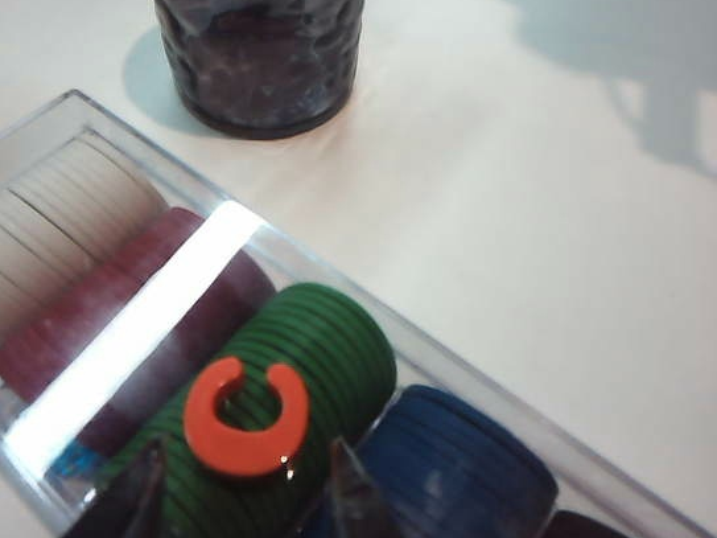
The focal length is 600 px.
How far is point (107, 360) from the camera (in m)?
0.128
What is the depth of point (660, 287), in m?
0.186
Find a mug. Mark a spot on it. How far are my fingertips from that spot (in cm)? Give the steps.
Where the fingertips would meet: at (247, 465), depth ≈ 9.5 cm
Mug: at (254, 12), depth ≈ 17.9 cm
Ahead = object depth − fingertip depth = 17.9 − 9.5 = 8.4 cm
Right of the fingertips ≈ -0.6 cm
Down from the fingertips ≈ -10.1 cm
Distance = √(ahead² + right² + down²) = √(8.4² + (-0.6)² + (-10.1)²) = 13.2 cm
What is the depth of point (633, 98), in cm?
23.6
